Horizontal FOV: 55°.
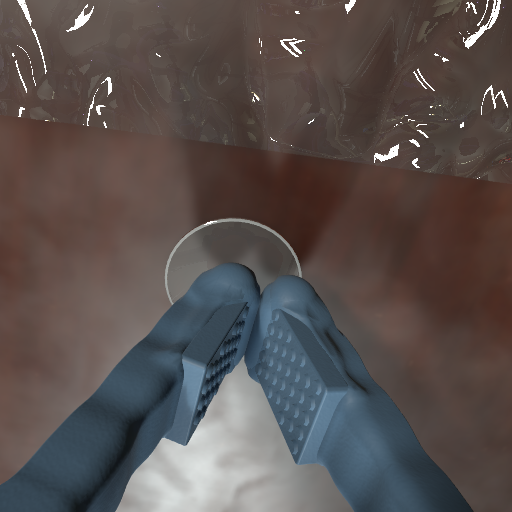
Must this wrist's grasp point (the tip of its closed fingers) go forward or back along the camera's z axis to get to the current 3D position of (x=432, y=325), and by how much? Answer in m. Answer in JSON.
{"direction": "forward", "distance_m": 0.021}

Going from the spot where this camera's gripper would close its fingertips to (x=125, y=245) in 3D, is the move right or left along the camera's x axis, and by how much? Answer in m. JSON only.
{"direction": "left", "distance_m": 0.037}

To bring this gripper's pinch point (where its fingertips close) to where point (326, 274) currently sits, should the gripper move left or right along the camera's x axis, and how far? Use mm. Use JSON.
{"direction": "right", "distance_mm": 22}

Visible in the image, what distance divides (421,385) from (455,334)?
0.02 m

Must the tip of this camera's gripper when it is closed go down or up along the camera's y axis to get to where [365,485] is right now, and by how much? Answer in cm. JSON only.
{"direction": "down", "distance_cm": 2.7}

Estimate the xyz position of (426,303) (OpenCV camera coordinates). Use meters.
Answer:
(0.053, 0.015, 0.153)

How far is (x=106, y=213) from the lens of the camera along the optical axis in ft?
0.45

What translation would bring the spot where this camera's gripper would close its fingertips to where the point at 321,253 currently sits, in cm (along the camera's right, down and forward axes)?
(2.1, -1.6, 1.0)

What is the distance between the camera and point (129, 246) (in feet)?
0.47

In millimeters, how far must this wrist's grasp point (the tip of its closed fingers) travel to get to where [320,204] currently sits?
36

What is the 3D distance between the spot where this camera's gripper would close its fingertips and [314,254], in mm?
26

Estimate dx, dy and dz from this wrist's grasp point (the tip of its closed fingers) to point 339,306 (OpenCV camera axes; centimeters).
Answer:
(2.7, 0.0, 1.8)

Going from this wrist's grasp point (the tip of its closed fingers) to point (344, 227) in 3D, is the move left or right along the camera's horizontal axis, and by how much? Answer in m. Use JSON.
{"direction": "right", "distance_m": 0.027}

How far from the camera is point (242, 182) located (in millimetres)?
135

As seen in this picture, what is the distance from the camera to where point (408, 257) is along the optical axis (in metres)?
0.15

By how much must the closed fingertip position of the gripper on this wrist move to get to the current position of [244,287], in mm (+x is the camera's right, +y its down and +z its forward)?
(-2, -8, -17)

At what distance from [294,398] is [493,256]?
8.0 cm

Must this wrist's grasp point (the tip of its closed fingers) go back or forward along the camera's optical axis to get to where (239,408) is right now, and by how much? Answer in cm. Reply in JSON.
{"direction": "forward", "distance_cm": 3.5}

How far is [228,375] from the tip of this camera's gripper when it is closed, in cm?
3.8

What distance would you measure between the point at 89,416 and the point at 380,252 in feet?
0.32
